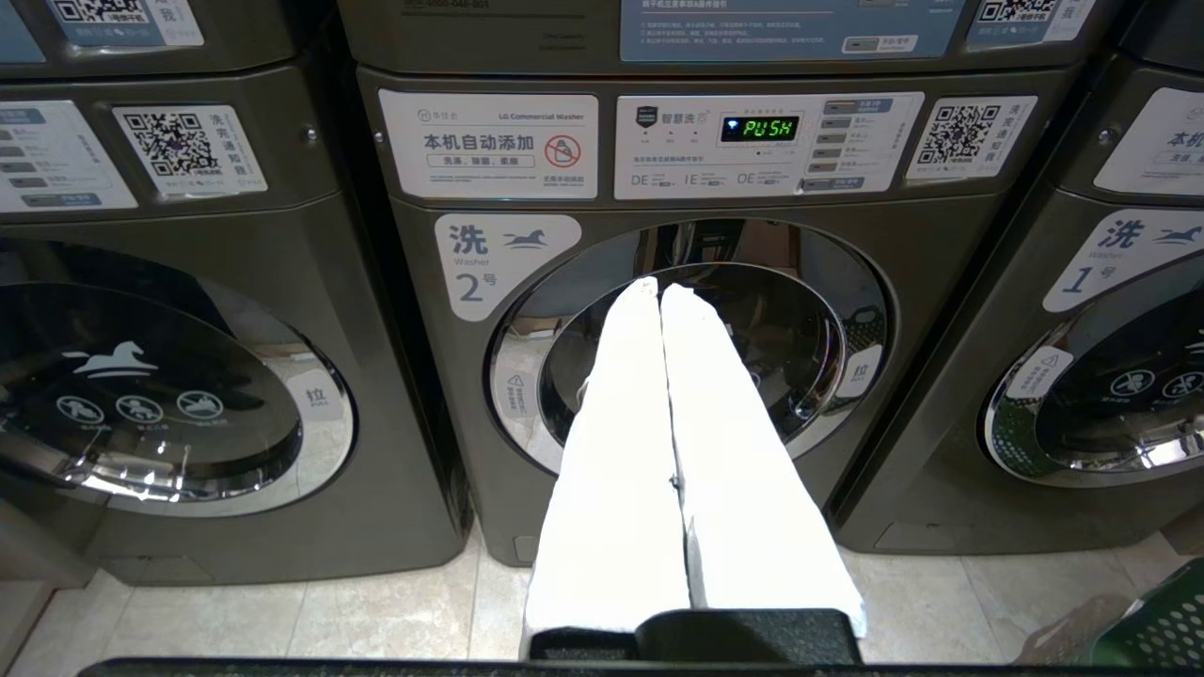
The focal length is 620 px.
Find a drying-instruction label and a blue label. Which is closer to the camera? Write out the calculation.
Drying-instruction label: at (486, 147), depth ≈ 56.0 cm
Blue label: at (717, 31), depth ≈ 49.1 cm
Depths: 49.1 < 56.0
Answer: blue label
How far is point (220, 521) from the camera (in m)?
1.006
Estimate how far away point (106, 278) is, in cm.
64.8
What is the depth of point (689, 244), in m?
0.661
